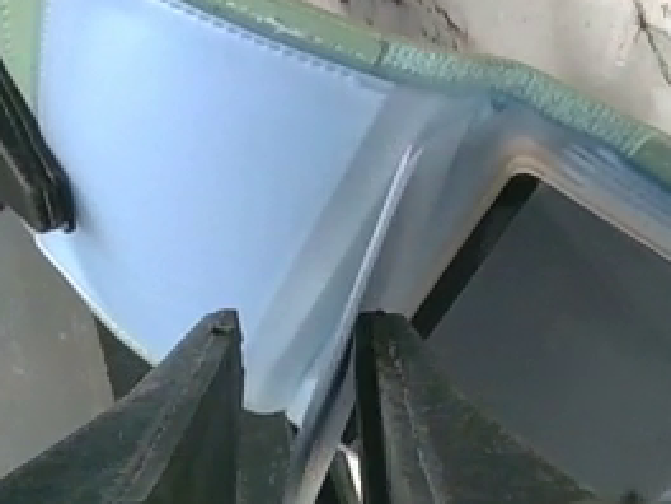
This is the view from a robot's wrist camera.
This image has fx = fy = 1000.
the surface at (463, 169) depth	14 centimetres
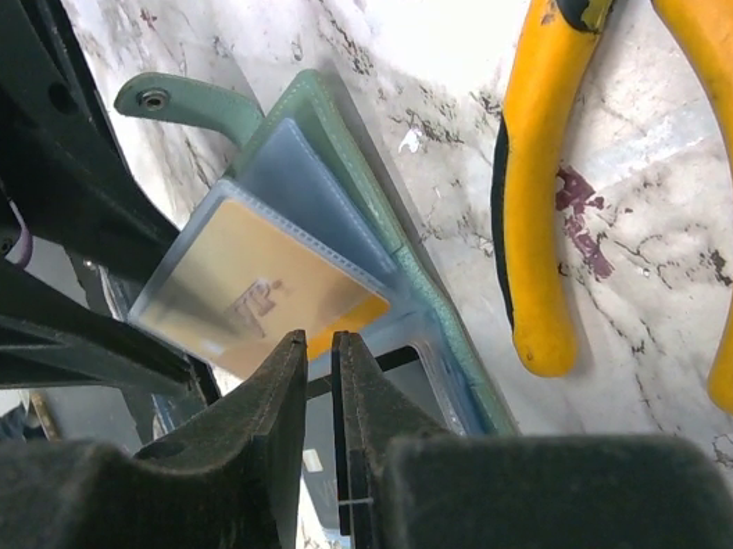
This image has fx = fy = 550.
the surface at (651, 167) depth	11 centimetres
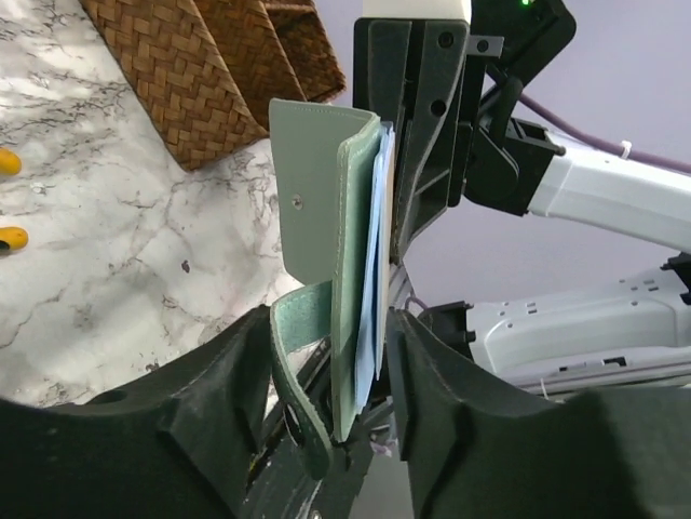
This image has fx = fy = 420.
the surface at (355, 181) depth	11 centimetres
